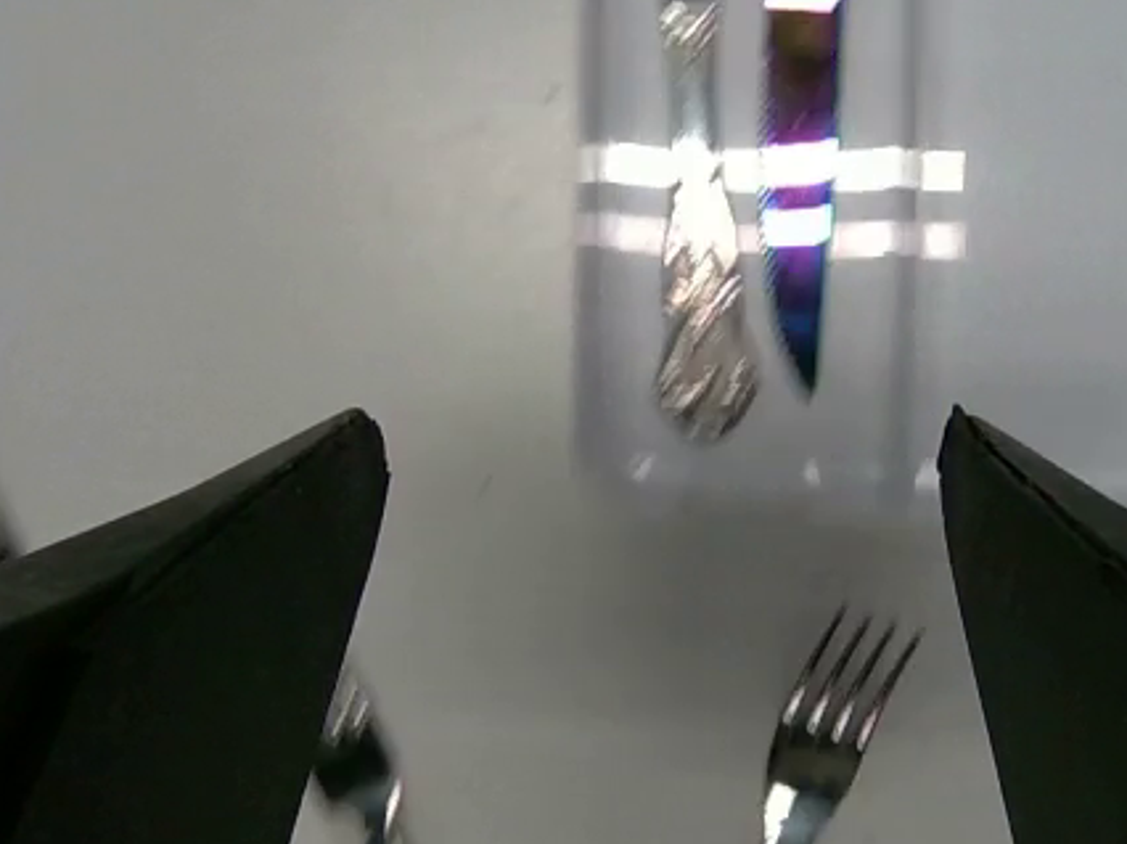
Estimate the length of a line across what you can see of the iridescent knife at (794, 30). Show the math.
True size ≈ 1.8 cm
Opposite edges: (768, 29), (839, 34)
Apparent size = √((839 − 768)² + (34 − 29)²) = 71 px
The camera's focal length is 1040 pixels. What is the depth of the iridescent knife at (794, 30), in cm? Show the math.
Distance = focal length × true size / apparent size = 1040 × 1.8 / 71 = 26.4 cm
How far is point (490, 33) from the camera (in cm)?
27.1
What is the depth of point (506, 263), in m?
0.273
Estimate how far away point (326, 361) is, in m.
0.275
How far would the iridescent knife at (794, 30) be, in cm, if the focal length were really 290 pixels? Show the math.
Distance = focal length × true size / apparent size = 290 × 1.8 / 71 = 7.4 cm
